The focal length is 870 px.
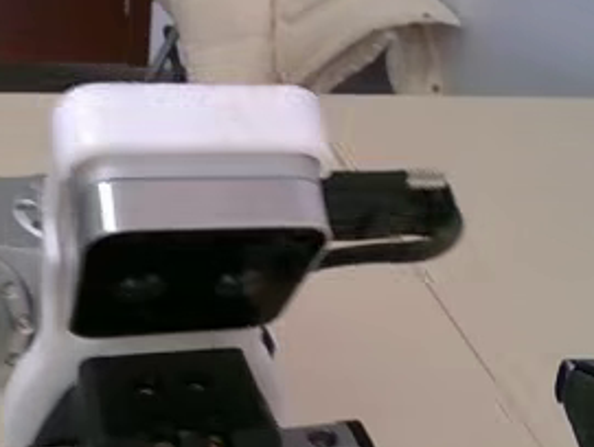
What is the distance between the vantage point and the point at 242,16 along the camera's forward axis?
1.235m

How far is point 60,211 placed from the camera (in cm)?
13.6

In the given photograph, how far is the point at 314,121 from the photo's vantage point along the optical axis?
0.146 metres

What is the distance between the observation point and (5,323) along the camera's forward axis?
21.0 cm

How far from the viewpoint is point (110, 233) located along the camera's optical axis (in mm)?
125

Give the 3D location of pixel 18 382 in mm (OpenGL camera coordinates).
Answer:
(-59, -33, -176)

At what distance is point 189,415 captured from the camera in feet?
0.511

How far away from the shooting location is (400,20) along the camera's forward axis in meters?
1.164

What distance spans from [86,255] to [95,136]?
0.059ft

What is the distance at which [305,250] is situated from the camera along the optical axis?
14.3 cm

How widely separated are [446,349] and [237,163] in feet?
1.214

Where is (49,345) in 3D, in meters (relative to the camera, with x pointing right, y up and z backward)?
(-0.050, -0.024, -0.169)

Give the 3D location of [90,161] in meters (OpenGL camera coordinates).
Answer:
(-0.031, 0.010, -0.129)

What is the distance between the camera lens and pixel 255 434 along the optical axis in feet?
0.510

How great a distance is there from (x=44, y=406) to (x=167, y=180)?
0.067 m
